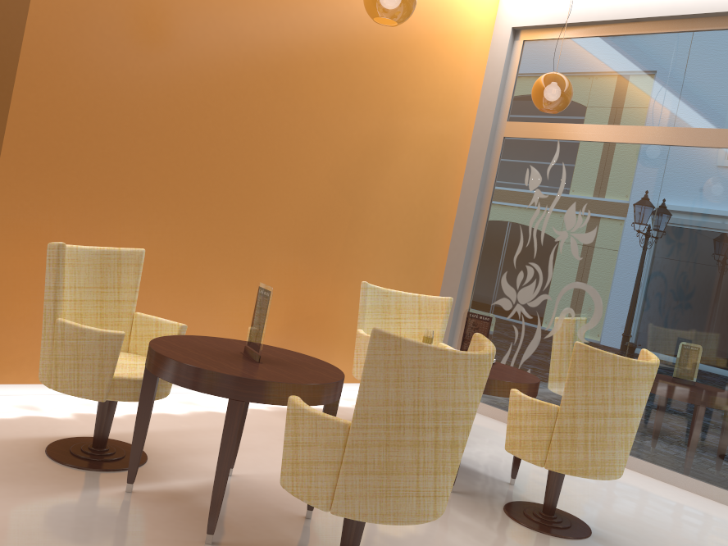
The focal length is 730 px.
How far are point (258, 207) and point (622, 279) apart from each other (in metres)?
2.90

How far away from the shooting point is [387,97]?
19.4 ft

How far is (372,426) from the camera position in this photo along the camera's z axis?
8.04 feet

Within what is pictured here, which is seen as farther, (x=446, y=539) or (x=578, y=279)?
(x=578, y=279)

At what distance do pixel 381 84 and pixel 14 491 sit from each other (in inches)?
159

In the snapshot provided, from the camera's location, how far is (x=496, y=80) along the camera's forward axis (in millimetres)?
6659

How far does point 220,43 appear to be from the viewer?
15.6ft

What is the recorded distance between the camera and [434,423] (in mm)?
2497

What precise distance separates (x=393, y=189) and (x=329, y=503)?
3.94 meters

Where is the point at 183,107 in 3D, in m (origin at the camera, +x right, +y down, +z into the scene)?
(-1.15, -1.05, 4.64)

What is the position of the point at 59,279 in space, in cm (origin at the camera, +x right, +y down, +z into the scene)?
(-138, 3, 332)

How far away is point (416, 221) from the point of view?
6436 millimetres

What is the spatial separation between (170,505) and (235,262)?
222 cm

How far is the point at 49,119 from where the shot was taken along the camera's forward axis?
13.4 feet

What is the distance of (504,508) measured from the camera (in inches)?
158

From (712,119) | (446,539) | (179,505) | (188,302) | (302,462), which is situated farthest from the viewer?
(712,119)

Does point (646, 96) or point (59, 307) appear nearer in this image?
point (59, 307)

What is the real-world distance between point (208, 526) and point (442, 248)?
4.27 meters

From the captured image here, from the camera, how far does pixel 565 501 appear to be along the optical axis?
439cm

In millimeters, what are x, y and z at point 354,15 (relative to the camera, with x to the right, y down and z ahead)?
(-72, -1969, 5514)

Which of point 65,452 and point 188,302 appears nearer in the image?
point 65,452

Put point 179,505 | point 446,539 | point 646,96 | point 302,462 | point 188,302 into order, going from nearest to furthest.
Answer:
1. point 302,462
2. point 179,505
3. point 446,539
4. point 188,302
5. point 646,96

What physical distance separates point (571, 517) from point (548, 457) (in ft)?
2.10
